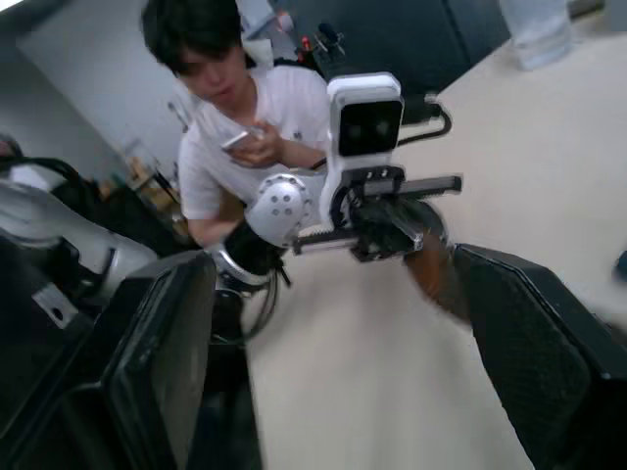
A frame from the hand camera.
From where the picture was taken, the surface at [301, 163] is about 86.9 centimeters away.
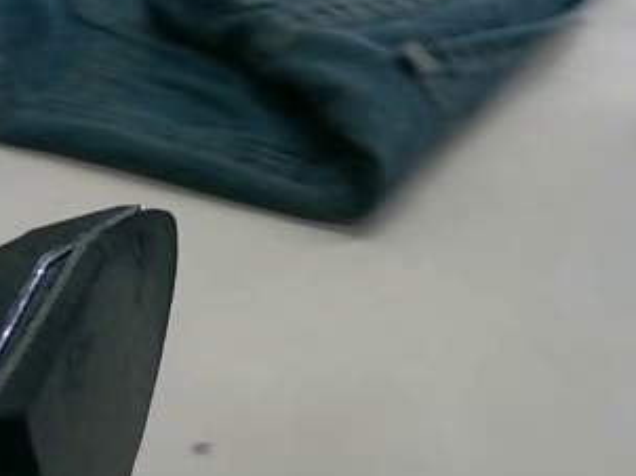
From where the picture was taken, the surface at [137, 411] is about 8.8 centimeters away.
